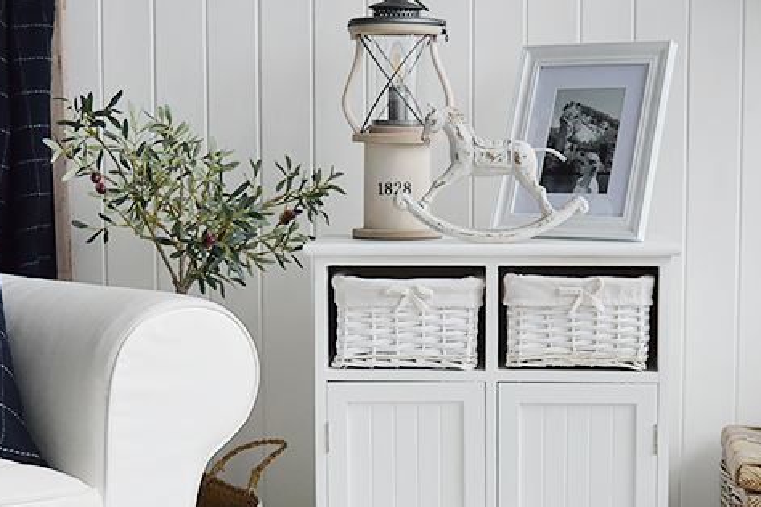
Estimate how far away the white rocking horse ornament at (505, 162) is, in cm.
218.9
